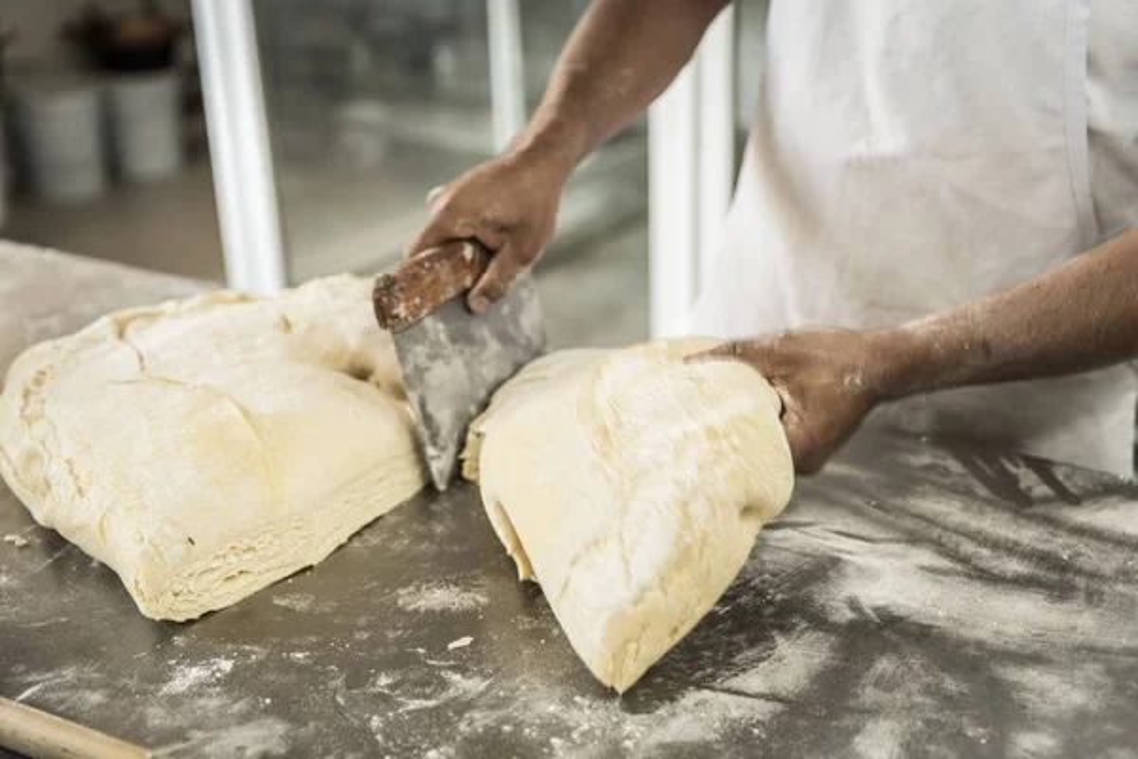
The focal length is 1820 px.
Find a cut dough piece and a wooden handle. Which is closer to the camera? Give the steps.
Cut dough piece: at (632, 488), depth ≈ 112.3 cm
Wooden handle: at (427, 283), depth ≈ 125.8 cm
Compare the depths: 112.3 < 125.8
Answer: cut dough piece
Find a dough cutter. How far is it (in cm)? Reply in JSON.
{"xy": [454, 344], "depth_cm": 129.9}
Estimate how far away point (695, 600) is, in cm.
109.8
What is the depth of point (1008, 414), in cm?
141.2
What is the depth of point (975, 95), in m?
1.336
